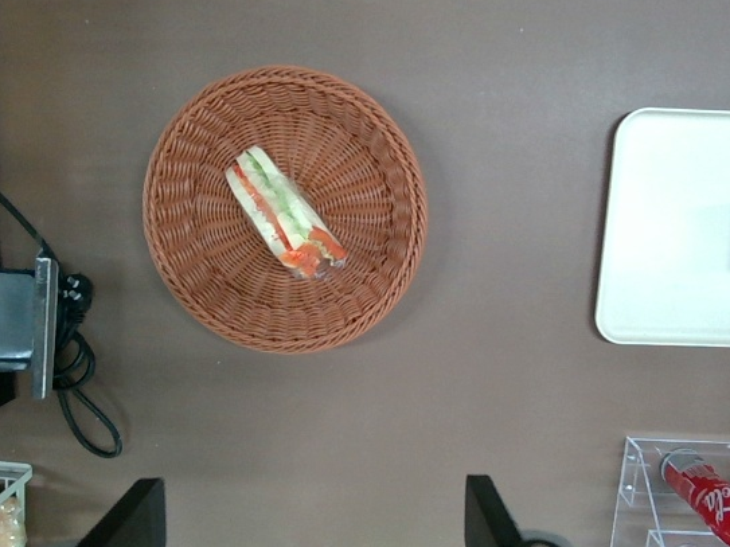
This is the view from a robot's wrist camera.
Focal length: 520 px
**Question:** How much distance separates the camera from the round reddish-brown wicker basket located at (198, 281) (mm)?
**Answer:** 581 millimetres

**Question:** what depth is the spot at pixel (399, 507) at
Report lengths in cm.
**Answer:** 65.5 centimetres

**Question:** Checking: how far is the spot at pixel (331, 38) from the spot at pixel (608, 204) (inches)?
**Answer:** 14.0 inches

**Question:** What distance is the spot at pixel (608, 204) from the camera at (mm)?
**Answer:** 572 millimetres

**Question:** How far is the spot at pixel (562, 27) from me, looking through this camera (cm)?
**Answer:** 54.5 centimetres

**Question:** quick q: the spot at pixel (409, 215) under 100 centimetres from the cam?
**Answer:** yes

